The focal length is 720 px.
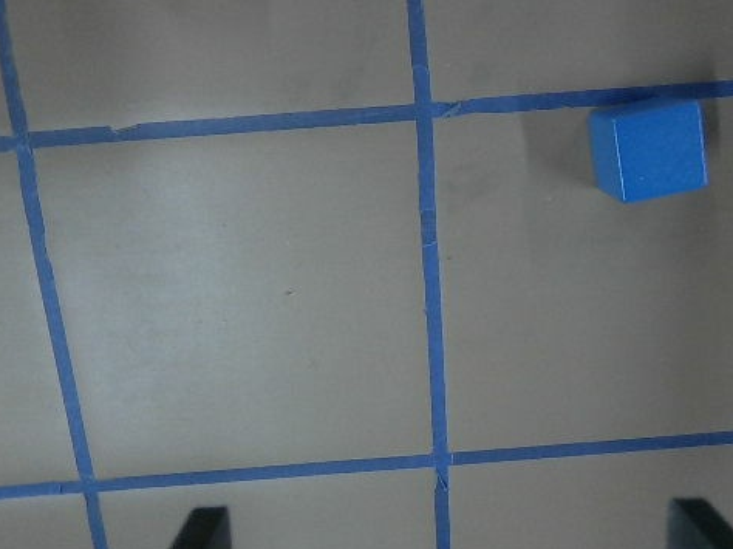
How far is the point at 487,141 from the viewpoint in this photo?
0.44 meters

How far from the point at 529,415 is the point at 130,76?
33.6 centimetres

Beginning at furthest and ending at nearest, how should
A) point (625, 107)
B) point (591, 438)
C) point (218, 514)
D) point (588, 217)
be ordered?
point (591, 438), point (588, 217), point (625, 107), point (218, 514)

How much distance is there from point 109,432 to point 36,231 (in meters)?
0.14

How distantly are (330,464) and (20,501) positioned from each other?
0.711 ft

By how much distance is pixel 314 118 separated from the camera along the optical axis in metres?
0.44

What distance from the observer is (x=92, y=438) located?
49.6 centimetres

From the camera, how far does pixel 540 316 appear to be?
1.543 ft

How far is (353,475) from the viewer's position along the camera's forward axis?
50.3 centimetres

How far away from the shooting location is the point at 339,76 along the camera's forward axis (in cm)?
43.0

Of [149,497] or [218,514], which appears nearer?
[218,514]

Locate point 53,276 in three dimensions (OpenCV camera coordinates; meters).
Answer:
(-0.199, 0.001, 0.465)

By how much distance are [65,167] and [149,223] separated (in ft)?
0.20

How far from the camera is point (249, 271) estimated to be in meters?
0.46

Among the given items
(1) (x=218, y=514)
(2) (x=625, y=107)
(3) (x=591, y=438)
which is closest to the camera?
(1) (x=218, y=514)

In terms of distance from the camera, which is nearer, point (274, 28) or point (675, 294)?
point (274, 28)

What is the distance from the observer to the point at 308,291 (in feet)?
1.53

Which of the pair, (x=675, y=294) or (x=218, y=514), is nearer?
(x=218, y=514)

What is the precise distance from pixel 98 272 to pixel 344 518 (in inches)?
9.36

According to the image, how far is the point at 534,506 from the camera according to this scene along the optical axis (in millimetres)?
509

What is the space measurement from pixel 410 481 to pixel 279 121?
26.1cm

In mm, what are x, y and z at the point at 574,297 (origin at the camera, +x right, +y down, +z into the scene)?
(136, 15, 467)

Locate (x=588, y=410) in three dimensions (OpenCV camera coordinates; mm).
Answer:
(152, 93, 489)
